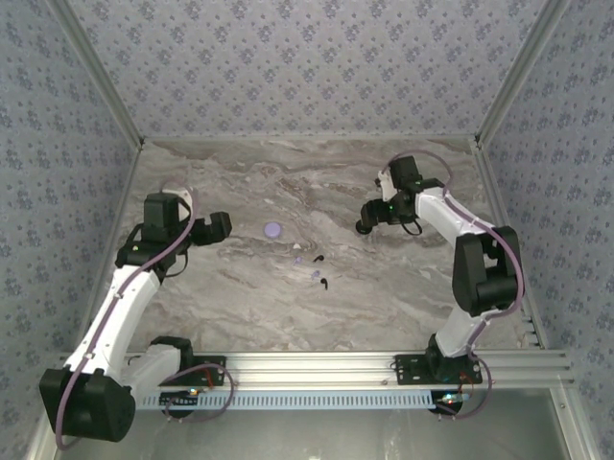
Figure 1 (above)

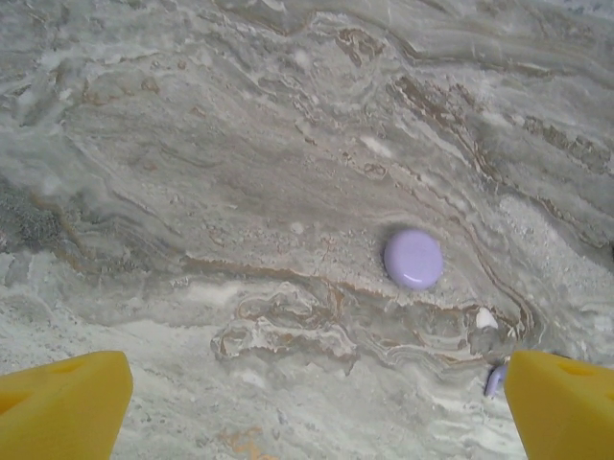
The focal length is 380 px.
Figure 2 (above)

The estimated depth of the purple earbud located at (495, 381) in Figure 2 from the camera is 300 millimeters.
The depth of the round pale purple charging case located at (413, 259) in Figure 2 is 298 millimeters.
